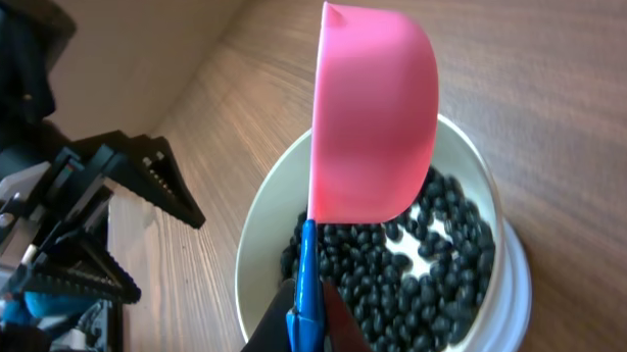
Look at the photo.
Relative to the camera, point x=618, y=265 sits at a depth of 18 cm.
The distance between the camera and point x=235, y=323 comes out to 36 cm.
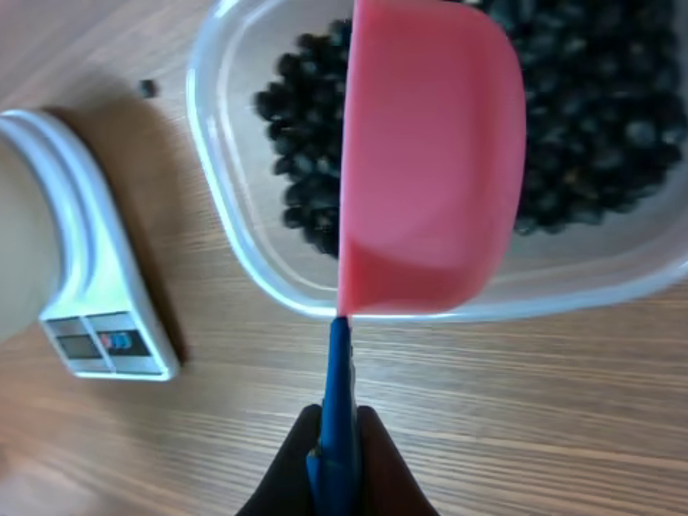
Relative to the camera, point x=456, y=473 sits at a depth of 25 cm.
The distance between the camera and point x=615, y=168 comes out to 14 cm.
